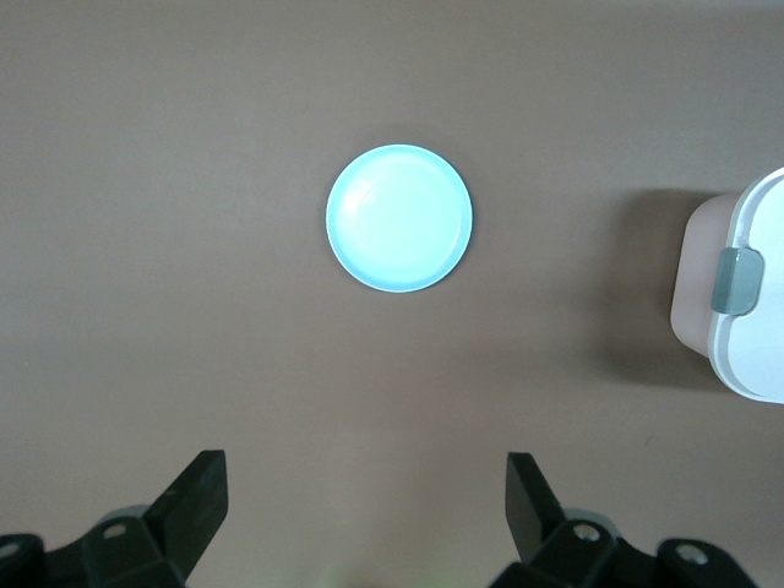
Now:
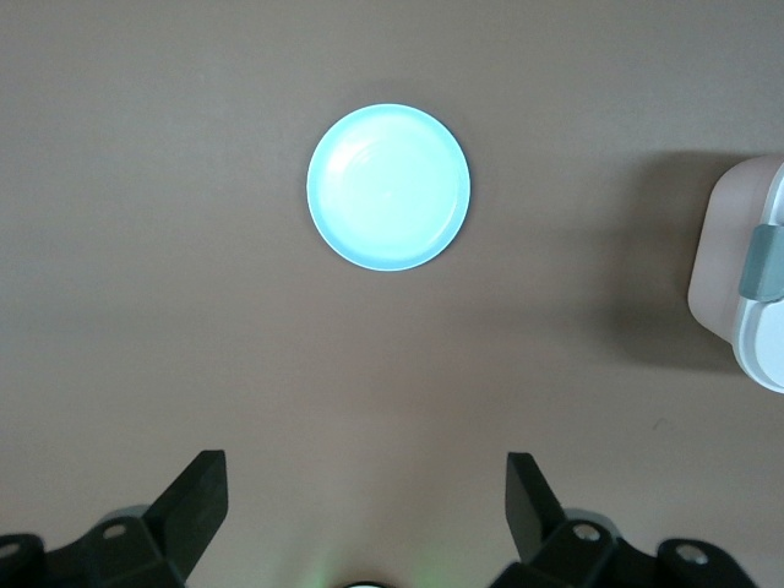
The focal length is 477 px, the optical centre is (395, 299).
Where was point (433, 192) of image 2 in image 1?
[438, 222]
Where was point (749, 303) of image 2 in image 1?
[720, 316]
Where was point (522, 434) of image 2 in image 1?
[521, 449]
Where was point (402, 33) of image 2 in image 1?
[413, 85]
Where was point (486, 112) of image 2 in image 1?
[486, 152]
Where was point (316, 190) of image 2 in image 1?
[334, 219]
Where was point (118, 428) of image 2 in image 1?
[136, 441]
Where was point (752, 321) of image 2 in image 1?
[724, 333]
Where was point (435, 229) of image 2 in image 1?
[440, 255]
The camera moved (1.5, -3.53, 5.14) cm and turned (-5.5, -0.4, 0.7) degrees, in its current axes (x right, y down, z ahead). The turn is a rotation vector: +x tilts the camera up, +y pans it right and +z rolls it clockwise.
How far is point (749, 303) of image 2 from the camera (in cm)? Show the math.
Match in image 1: (720, 316)
Lens distortion: small
With the camera's turn undone = (720, 316) rotated by (5.5, 0.4, -0.7) degrees = (725, 266)
Shift in y = 266 − 303 = -37 px
Pixels from centre = 266 − 299 = -33 px
Depth = (focal length × move down − pixels from centre × move ahead) ÷ shift = (477 × (-3.53) − (-33) × 5.14) ÷ (-37) = (-1683.81 − (-169.62)) ÷ (-37) = -1514.19 ÷ (-37) = 40.9 cm
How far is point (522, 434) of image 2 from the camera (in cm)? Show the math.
Match in image 1: (521, 449)
Lens distortion: small
With the camera's turn undone = (521, 449) rotated by (5.5, 0.4, -0.7) degrees = (523, 399)
Shift in y = 399 − 434 = -35 px
Pixels from centre = 399 − 299 = 100 px
Depth = (focal length × move down − pixels from centre × move ahead) ÷ shift = (477 × (-3.53) − 100 × 5.14) ÷ (-35) = (-1683.81 − 514) ÷ (-35) = -2197.81 ÷ (-35) = 62.8 cm
